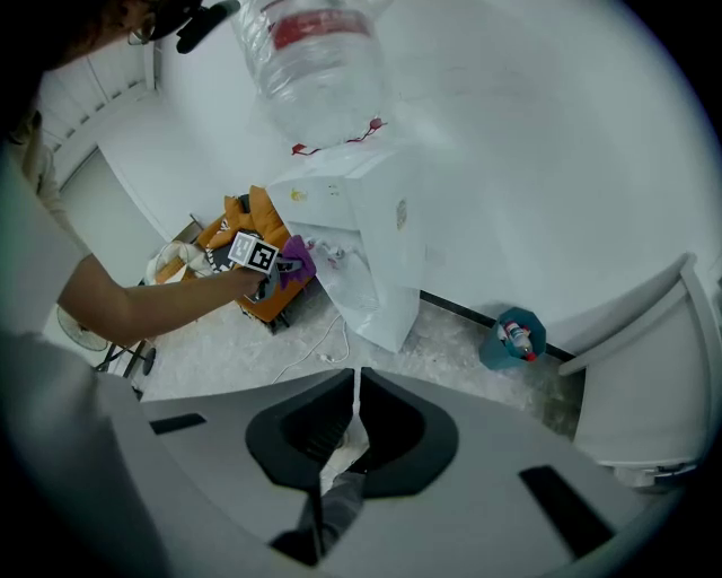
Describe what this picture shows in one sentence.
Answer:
A fisheye view of a room with pale walls shows a person's outstretched arm holding a device with a black-and-white square marker and a purple cloth, next to a white water dispenser with a large clear bottle on top.
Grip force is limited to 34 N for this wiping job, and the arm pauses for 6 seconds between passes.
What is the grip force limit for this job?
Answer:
34 N
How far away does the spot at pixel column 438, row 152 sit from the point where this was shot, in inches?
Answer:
15.8 inches.
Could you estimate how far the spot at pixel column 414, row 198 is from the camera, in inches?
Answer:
15.7 inches.
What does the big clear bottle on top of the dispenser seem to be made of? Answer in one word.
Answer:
Plastic
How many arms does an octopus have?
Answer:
Eight arms
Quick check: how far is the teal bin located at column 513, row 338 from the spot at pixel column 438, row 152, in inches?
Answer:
29.0 inches.
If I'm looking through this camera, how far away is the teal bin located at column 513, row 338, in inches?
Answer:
21.4 inches.
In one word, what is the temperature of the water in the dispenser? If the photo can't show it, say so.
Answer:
Unknown
